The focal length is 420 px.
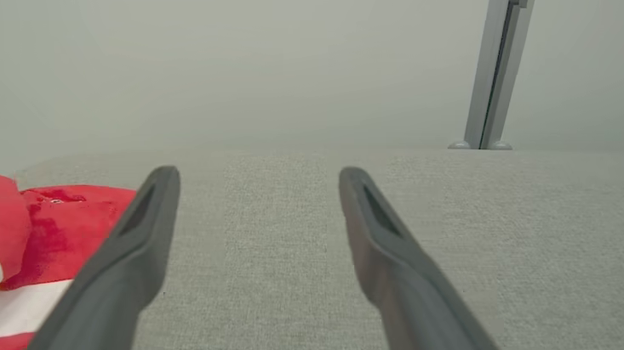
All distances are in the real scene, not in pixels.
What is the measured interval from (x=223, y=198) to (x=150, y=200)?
0.925ft

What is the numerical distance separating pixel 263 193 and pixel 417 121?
17.79 inches

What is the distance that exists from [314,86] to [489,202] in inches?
16.75

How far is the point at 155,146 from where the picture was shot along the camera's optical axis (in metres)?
0.79

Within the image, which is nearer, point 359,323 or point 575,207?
point 359,323

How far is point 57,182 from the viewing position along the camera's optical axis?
16.20 inches

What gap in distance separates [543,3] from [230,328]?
67.0 cm

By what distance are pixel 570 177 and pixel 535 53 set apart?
0.37 meters

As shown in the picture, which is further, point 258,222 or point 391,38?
point 391,38

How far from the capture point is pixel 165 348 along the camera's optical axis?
0.761 feet

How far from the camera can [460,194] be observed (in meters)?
0.37

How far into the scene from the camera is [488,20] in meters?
0.66

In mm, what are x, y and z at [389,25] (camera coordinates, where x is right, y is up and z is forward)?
(124, 239, 667)

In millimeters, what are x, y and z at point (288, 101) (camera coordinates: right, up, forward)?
(-42, 131, 737)

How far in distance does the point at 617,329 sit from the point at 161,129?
2.358 feet

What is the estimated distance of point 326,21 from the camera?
0.67m

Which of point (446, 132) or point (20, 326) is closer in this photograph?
point (20, 326)

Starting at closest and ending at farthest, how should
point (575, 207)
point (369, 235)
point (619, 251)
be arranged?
point (369, 235) < point (619, 251) < point (575, 207)

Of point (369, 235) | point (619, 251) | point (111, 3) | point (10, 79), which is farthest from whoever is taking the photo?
point (10, 79)

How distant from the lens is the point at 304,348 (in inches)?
9.21

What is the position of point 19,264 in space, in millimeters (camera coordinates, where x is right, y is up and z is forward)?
(-186, -58, 249)

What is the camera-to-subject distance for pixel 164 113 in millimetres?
757

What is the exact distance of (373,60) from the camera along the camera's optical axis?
0.70m
